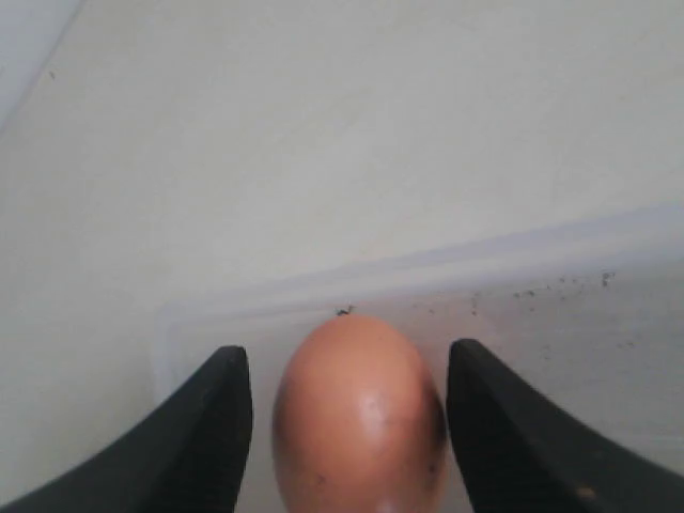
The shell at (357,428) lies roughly 16 millimetres from the fingertips.
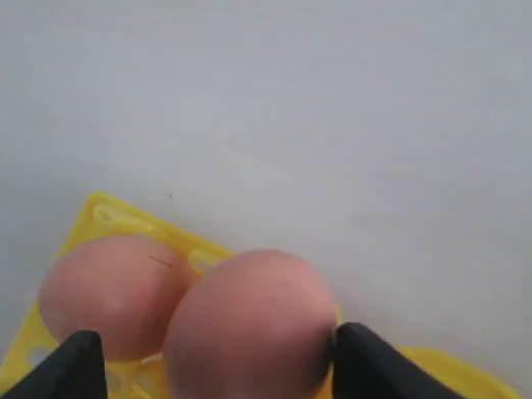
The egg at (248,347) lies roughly 10 millimetres from the fingertips.
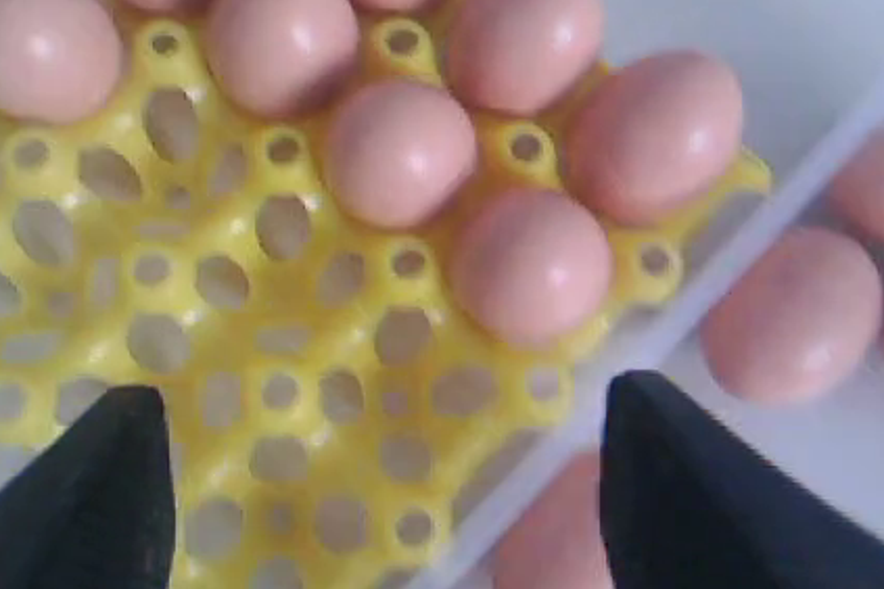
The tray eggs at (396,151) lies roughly 147 millimetres from the fingertips.
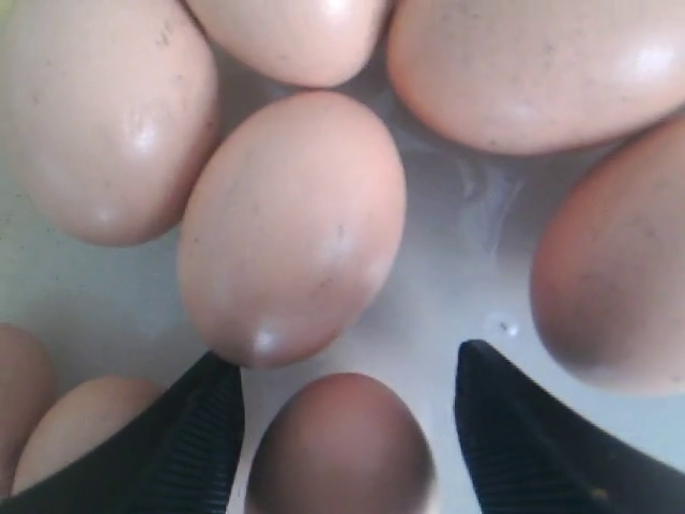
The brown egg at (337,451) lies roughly 25 millimetres from the fingertips.
